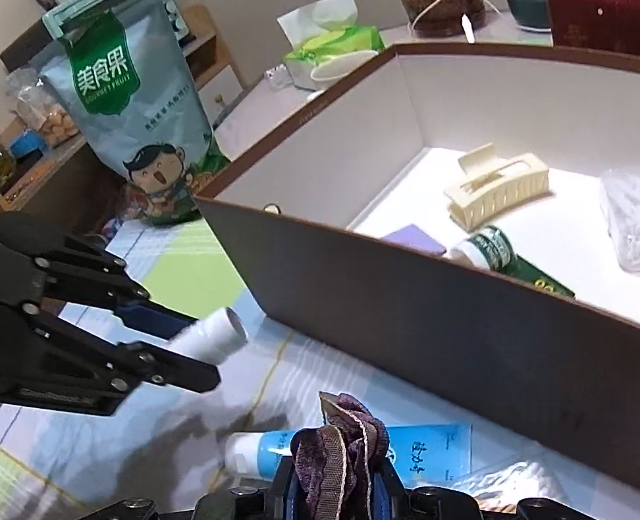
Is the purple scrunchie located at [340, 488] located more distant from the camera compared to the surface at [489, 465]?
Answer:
no
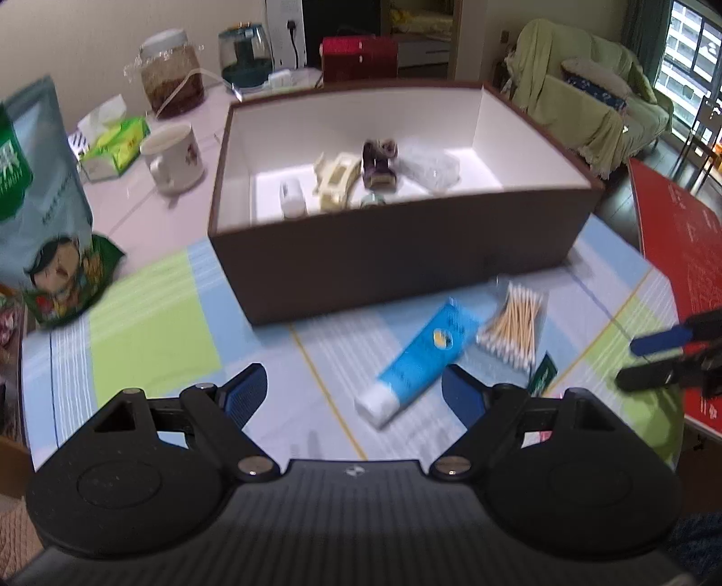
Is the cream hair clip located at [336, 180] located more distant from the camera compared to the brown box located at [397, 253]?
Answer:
yes
